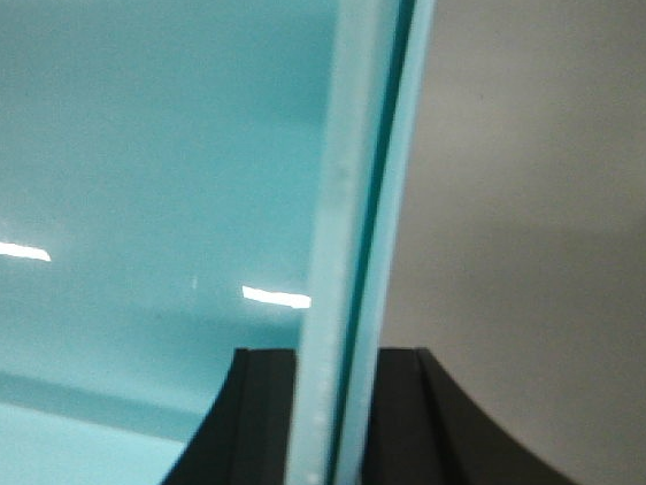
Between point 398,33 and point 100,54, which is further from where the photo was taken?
point 100,54

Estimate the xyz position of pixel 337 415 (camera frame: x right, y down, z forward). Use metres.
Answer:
(0.002, 0.025, 0.083)

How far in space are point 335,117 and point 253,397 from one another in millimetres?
93

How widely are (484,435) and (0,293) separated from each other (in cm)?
21.0

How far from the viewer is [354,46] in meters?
0.09

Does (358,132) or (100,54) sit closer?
(358,132)

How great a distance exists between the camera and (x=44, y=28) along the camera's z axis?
21.3cm

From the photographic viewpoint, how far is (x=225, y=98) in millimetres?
212

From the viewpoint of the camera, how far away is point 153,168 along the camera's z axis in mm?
215

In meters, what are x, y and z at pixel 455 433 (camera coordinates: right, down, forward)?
(0.019, 0.028, 0.084)

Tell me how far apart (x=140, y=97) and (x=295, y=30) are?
0.06m

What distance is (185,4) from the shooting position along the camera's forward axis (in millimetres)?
213

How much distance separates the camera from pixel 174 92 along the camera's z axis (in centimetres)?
21.4

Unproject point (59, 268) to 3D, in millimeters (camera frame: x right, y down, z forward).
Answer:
(-101, 10, 221)

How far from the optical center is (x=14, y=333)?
227 mm

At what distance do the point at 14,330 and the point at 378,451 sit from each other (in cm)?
19.7

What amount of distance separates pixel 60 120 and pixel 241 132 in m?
0.07

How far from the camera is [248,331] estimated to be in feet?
0.69

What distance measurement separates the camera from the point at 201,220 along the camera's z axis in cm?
21.5

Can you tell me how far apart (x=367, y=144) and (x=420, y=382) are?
0.138 feet

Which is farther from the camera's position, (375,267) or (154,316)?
(154,316)
